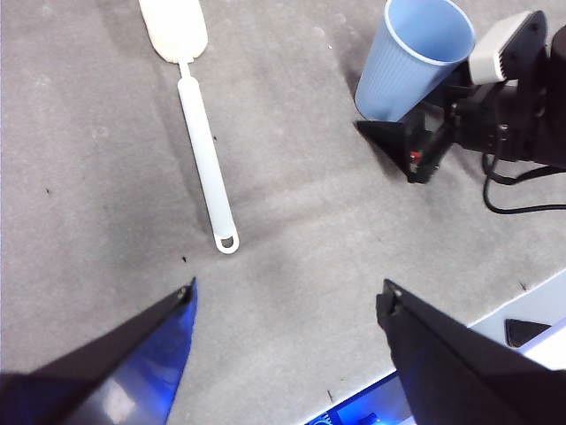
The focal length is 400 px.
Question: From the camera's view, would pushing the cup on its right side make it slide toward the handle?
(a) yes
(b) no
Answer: a

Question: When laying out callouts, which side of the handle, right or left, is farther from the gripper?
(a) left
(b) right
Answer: a

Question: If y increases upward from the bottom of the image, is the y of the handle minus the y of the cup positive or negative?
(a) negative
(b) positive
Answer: a

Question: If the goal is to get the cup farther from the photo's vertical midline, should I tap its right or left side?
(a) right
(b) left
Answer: b

